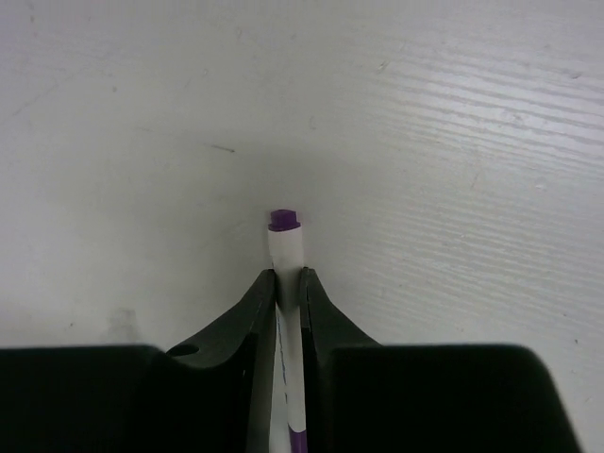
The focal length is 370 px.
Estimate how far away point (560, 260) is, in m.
0.138
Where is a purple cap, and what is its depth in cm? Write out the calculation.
Location: (284, 219)
Opposite edges: (271, 220), (297, 220)
Apparent size = 297 − 271 = 26 px
Actual size ≈ 1.1 cm
Depth = focal length × actual size ÷ apparent size = 370 × 1.1 ÷ 26 = 15.7 cm
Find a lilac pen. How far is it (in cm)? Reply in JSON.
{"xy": [286, 249], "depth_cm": 14.8}
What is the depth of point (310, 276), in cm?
13.1
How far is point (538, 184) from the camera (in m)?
0.134
